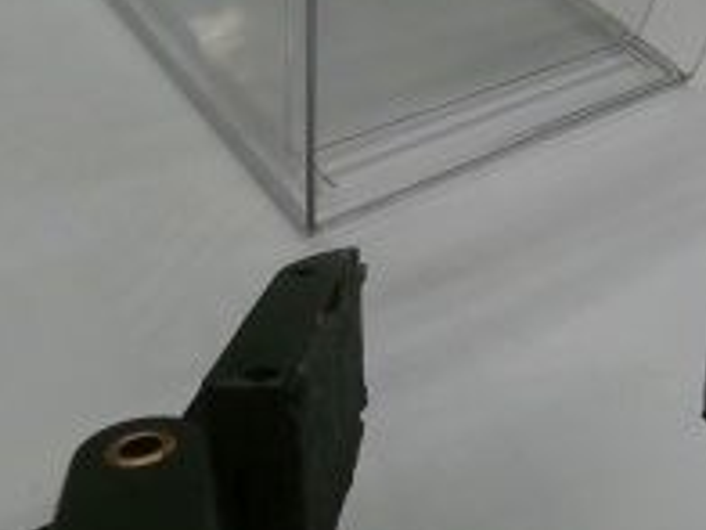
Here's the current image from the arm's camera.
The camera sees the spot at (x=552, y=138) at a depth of 0.238 m.
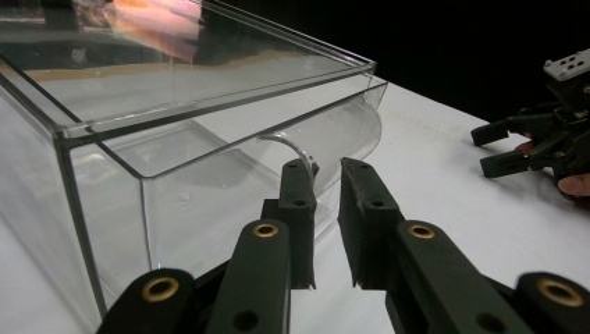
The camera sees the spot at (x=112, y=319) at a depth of 0.049 m.
